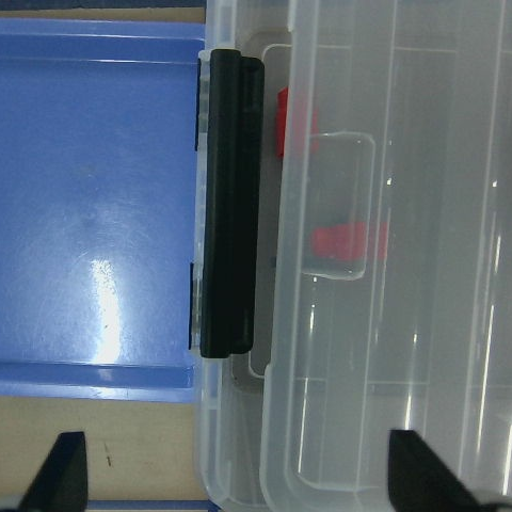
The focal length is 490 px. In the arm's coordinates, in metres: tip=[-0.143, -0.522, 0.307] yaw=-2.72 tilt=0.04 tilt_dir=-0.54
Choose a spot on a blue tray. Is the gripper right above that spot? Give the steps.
Blue tray: pixel (65, 117)
Where the gripper would land: (228, 339)
Error right in the picture ≈ -0.144 m
Error up in the picture ≈ 0.165 m
Picture right, in the arm's axes = (cos(yaw), sin(yaw)) = (cos(-2.72), sin(-2.72)) = (-0.912, -0.409)
Picture up, in the arm's axes = (-sin(yaw), cos(yaw)) = (0.409, -0.912)
Move = error right · picture right + error up · picture up = -0.144 · (-0.912, -0.409) + 0.165 · (0.409, -0.912) = (0.199, -0.092) m
New position = tip + move = (-0.143, -0.522) + (0.199, -0.092) = (0.056, -0.614) m
Distance to move = √(0.199² + (-0.092)²) = 0.219 m
Lined up (within 0.02 m)? 0.219 ≥ 0.02, so no
